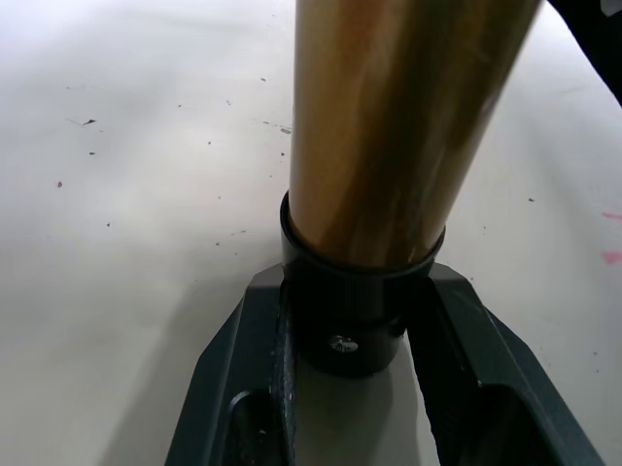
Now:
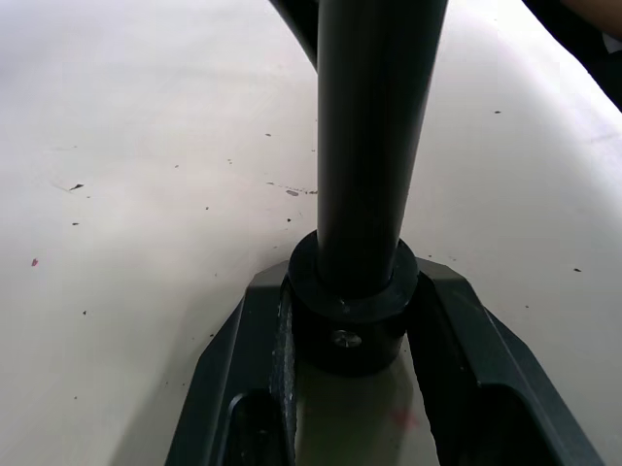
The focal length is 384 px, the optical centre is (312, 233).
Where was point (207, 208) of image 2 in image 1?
[209, 143]
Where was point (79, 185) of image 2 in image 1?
[91, 121]
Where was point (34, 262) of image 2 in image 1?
[59, 185]
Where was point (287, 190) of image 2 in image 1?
[281, 129]
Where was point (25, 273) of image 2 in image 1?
[52, 194]
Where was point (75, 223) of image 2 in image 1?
[92, 154]
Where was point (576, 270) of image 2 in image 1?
[530, 201]
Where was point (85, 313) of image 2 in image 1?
[107, 226]
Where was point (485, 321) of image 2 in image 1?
on the gripper
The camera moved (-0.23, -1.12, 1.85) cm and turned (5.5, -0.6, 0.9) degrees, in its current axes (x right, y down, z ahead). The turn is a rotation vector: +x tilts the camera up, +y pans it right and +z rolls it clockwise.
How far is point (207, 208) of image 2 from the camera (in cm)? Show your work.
Match in image 1: (209, 143)
Lens distortion: small
Corrected for the turn = (209, 143) rotated by (-5.5, 0.6, -0.9) degrees = (214, 183)
Shift in y = 183 - 208 = -25 px
Pixels from centre = 183 - 233 = -50 px
Depth = (focal length · move down - pixels from centre · move ahead) / shift = (384 · (-1.12) - (-50) · 1.85) / (-25) = (-430.08 - (-92.5)) / (-25) = -337.58 / (-25) = 13.5 cm
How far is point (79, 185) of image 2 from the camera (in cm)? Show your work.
Match in image 1: (91, 121)
Lens distortion: small
Corrected for the turn = (91, 121) rotated by (-5.5, 0.6, -0.9) degrees = (100, 164)
Shift in x = 100 - 79 = 21 px
Pixels from centre = 100 - 312 = -212 px
Depth = (focal length · move right - pixels from centre · move ahead) / shift = (384 · (-0.23) - (-212) · 1.85) / 21 = (-88.32 - (-392.2)) / 21 = 303.88 / 21 = 14.5 cm
